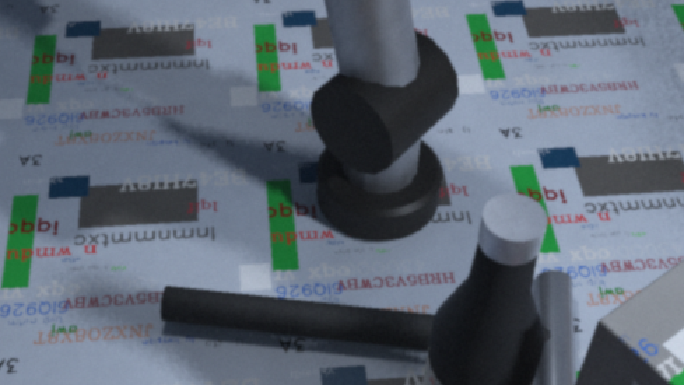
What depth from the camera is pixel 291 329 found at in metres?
0.69

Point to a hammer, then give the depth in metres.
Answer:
[388,328], 0.685 metres

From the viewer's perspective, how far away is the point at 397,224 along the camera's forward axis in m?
0.75

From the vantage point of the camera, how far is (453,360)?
0.53 metres

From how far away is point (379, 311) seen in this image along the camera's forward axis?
69.3 centimetres

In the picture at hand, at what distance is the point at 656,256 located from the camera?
76.4 centimetres

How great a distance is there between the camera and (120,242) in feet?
2.49

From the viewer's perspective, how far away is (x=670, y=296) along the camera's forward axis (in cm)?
49.5

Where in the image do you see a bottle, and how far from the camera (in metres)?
(483,357), 0.519 metres

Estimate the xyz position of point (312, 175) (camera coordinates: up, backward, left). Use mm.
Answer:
(13, -812, 23)

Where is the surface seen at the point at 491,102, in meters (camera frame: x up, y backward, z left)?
(0.075, -0.874, -0.126)

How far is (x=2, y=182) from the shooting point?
2.619 ft
